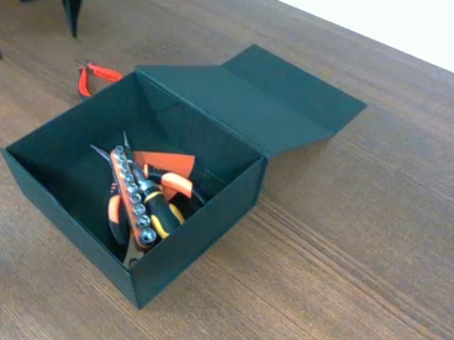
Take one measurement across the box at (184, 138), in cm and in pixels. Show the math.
Physical size: about 21.2 cm
Edges: (127, 75), (248, 209)
Size in pixels = sqrt((248 - 127)^2 + (209 - 75)^2) = 181 px
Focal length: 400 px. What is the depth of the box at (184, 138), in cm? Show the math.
Distance = focal length * physical size / size in pixels = 400 * 21.2 / 181 = 46.9 cm
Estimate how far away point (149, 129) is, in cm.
51.9
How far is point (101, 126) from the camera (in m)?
0.48
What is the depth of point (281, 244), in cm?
43.3
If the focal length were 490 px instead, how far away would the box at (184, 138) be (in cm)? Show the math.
Distance = focal length * physical size / size in pixels = 490 * 21.2 / 181 = 57.4 cm
